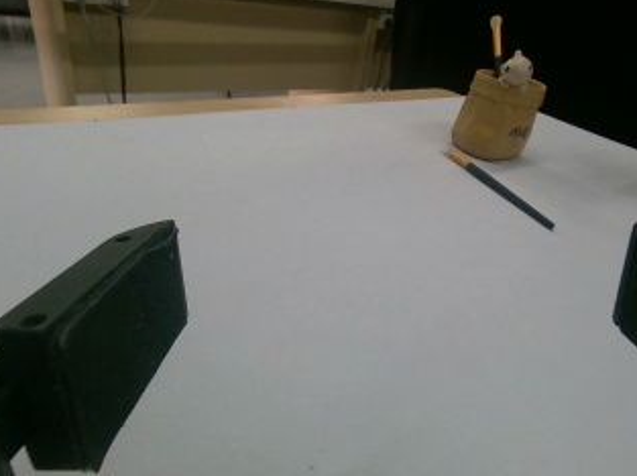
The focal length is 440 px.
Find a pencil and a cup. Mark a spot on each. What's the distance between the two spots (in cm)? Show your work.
Pencil: pixel (454, 155), depth ≈ 43.2 cm
Cup: pixel (493, 125), depth ≈ 43.3 cm
Gap across the image ≈ 4.9 cm
Depth gap = 43.3 − 43.2 = 0.1 cm
Distance = √(gap across the image² + depth gap²) = √(4.9² + 0.1²) = 4.9 cm
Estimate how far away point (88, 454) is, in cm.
6.1
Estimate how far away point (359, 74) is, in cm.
196.8
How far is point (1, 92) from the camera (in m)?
2.104
